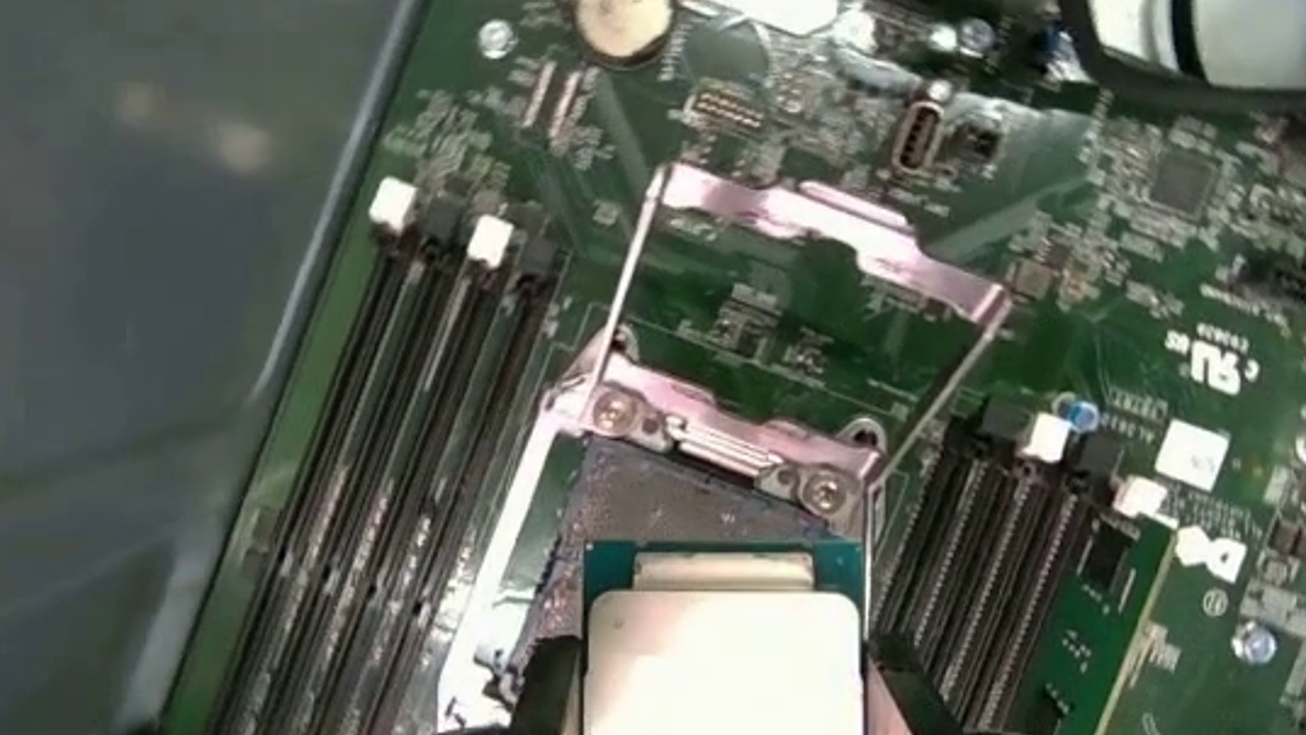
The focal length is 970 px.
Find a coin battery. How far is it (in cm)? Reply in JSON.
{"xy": [618, 10], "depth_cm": 20.1}
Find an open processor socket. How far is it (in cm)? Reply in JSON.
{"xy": [684, 470], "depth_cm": 20.1}
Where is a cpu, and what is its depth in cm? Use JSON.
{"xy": [721, 699], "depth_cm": 14.9}
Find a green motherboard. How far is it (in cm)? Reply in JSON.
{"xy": [1158, 193], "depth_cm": 20.5}
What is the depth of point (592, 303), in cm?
20.7
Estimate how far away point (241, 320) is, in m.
0.181
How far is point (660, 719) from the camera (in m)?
0.149
